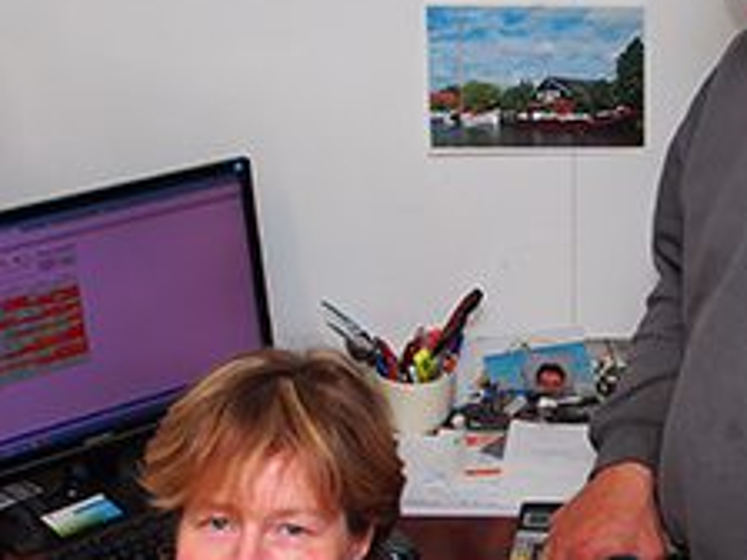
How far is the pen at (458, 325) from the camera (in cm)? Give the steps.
Edges: (478, 286), (446, 356)
Actual size across the view ~ 10.9 cm
Apparent size = sqrt((478 - 446)**2 + (356 - 286)**2) = 77 px
Focal length ~ 1960 px
Distance = focal length * actual size / apparent size = 1960 * 10.9 / 77 = 277.5 cm
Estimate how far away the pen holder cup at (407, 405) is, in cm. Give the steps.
Edges: (368, 378), (456, 378)
Actual size across the view ~ 12.0 cm
Apparent size = 456 - 368 = 88 px
Distance = focal length * actual size / apparent size = 1960 * 12.0 / 88 = 267.3 cm
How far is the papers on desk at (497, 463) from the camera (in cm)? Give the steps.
Edges: (403, 469), (594, 466)
Actual size across the view ~ 25.1 cm
Apparent size = sqrt((594 - 403)**2 + (469 - 466)**2) = 191 px
Distance = focal length * actual size / apparent size = 1960 * 25.1 / 191 = 257.6 cm
